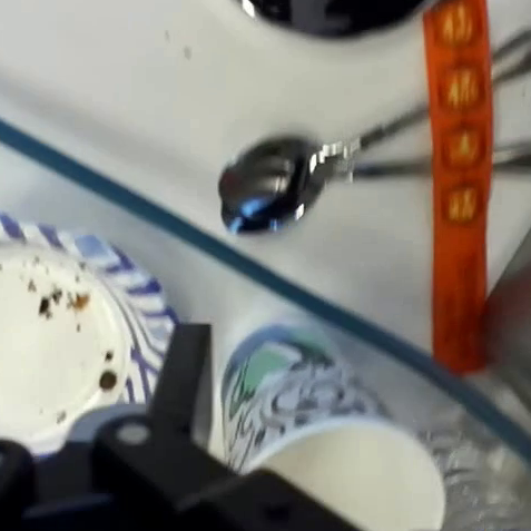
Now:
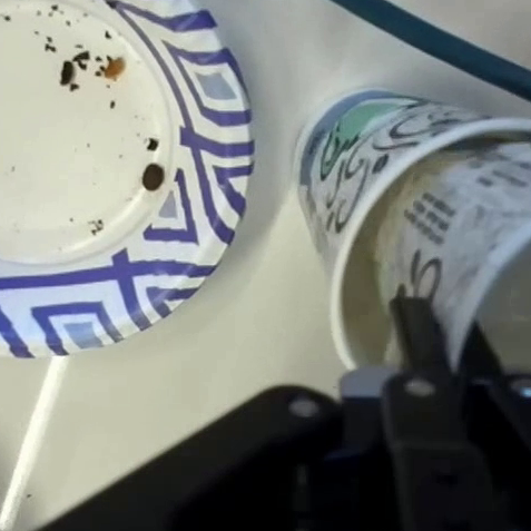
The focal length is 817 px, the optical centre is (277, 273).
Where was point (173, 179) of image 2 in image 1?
[123, 384]
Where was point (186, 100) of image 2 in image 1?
[136, 330]
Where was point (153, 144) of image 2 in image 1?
[109, 356]
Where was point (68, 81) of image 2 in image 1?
[44, 311]
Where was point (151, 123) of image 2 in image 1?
[108, 340]
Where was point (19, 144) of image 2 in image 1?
[3, 357]
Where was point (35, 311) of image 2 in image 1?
hidden
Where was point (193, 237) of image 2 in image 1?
hidden
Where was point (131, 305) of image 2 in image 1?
hidden
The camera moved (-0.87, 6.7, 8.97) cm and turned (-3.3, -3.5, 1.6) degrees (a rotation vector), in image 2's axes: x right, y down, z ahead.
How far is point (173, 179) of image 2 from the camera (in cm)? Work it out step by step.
Match in image 1: (123, 384)
Lens distortion: small
Corrected for the turn = (123, 384) rotated by (3.3, 3.5, -1.6) degrees = (177, 339)
Shift in y = 339 - 179 = 160 px
Pixels from centre = 339 - 273 = 66 px
Depth = (focal length * move down - pixels from centre * move ahead) / shift = (817 * 6.7 - 66 * 8.97) / 160 = (5473.9 - 592.02) / 160 = 4881.88 / 160 = 30.5 cm
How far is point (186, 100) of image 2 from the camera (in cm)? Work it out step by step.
Match in image 1: (136, 330)
Lens distortion: small
Corrected for the turn = (136, 330) rotated by (3.3, 3.5, -1.6) degrees = (188, 286)
Shift in y = 286 - 100 = 186 px
Pixels from centre = 286 - 273 = 13 px
Depth = (focal length * move down - pixels from centre * move ahead) / shift = (817 * 6.7 - 13 * 8.97) / 186 = (5473.9 - 116.61) / 186 = 5357.29 / 186 = 28.8 cm
